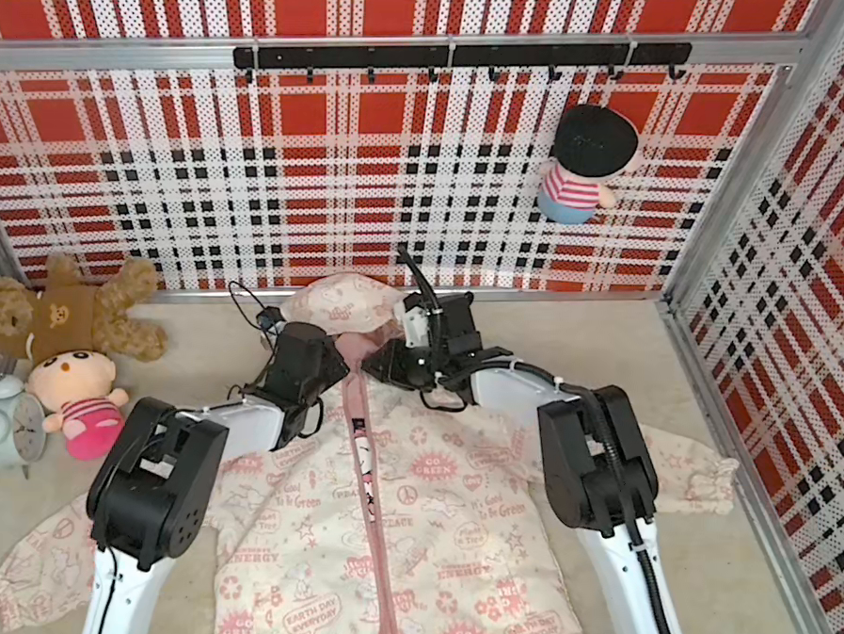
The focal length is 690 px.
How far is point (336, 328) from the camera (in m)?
1.148
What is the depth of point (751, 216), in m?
1.071
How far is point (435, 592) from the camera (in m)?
0.895
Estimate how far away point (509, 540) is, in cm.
92.8
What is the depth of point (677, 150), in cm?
105.7
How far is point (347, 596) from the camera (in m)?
0.884
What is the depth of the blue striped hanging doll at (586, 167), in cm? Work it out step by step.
Edge pixels: (566, 226), (605, 108)
Actual span ≈ 16.7 cm
Span in pixels = √((605 − 566)² + (226 − 108)²) = 124 px
Depth = focal length × actual span ÷ span in pixels = 690 × 16.7 ÷ 124 = 92.9 cm
